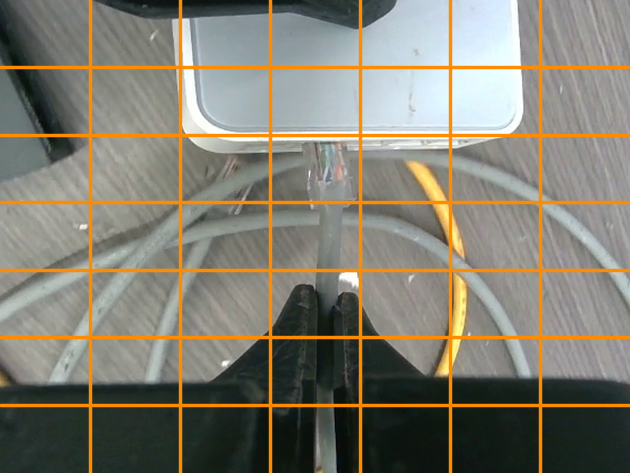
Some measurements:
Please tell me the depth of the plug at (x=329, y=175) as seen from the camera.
13.3 cm
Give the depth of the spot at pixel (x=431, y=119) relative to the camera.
13.9 cm
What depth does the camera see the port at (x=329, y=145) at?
13.5 cm
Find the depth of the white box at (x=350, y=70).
13.1 cm
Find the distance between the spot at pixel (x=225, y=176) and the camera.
18.3 cm
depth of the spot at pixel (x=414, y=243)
20.7 cm
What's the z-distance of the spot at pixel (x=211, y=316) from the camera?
19.7 cm
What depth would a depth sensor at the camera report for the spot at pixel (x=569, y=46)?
19.5 cm
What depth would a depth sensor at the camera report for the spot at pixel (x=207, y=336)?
19.9 cm
